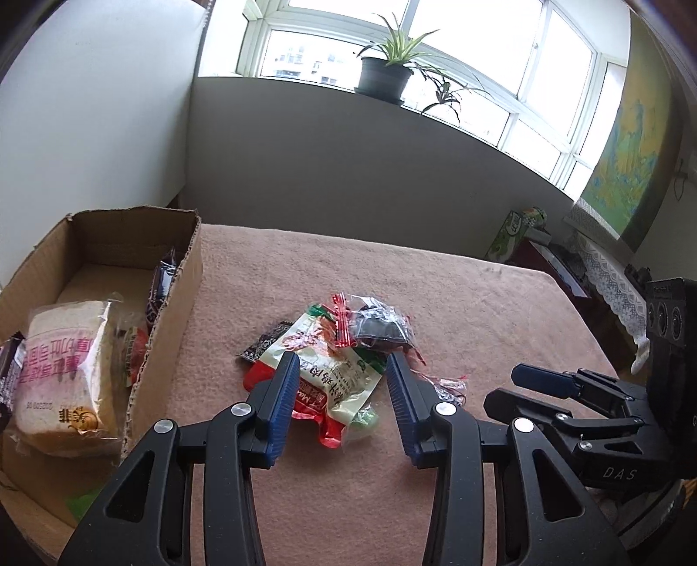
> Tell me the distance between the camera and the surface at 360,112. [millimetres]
586 mm
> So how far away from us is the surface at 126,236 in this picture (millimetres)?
187 mm
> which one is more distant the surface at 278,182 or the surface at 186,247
The surface at 278,182
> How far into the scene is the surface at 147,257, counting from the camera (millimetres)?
203 mm
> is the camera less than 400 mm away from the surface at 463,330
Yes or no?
Yes
